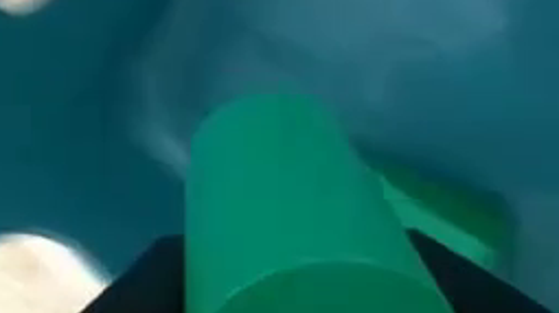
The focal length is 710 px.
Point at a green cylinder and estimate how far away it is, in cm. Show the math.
Pixel: (314, 296)
Edge pixels: (185, 288), (437, 288)
Span in pixels = 437 - 185 = 252 px
Actual span ≈ 2.7 cm
Depth = focal length · actual span / span in pixels = 710 · 2.7 / 252 = 7.6 cm
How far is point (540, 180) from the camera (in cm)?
17.2
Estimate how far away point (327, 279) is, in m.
0.070
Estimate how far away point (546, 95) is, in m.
0.168
